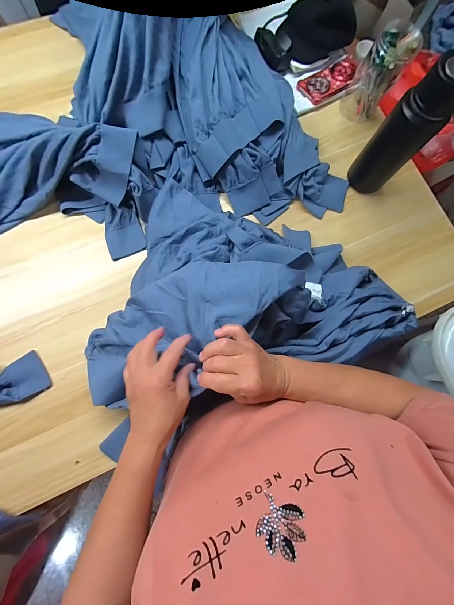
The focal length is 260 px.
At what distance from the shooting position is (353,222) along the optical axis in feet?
1.911

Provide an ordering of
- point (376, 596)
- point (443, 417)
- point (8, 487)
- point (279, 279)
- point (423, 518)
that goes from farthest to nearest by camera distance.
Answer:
point (8, 487)
point (279, 279)
point (443, 417)
point (423, 518)
point (376, 596)

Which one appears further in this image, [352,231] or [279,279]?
[352,231]

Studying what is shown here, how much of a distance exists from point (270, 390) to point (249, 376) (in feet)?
0.129

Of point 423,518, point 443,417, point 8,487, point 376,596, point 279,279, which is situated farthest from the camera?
point 8,487

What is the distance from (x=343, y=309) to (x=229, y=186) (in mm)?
337

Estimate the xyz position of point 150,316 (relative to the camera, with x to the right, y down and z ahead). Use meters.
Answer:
(-0.125, 0.022, 0.433)

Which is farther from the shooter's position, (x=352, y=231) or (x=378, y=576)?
(x=352, y=231)

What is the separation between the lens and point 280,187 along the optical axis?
552 millimetres

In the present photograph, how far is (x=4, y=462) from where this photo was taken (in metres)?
0.469

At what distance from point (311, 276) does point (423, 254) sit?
0.272m

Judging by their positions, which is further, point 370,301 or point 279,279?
point 370,301

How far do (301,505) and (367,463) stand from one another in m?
0.065

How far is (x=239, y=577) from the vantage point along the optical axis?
0.182m

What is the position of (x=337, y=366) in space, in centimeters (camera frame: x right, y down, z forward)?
(14.8, 8.6, 35.3)

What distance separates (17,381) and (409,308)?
72.3cm

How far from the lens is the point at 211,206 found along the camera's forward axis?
56.1cm

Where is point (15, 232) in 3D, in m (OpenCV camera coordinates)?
(-0.429, -0.141, 0.538)

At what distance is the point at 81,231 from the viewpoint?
1.795 feet

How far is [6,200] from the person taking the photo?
20.39 inches

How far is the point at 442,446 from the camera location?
23.6 cm

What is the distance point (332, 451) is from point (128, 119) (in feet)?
2.062

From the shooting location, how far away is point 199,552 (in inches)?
7.86
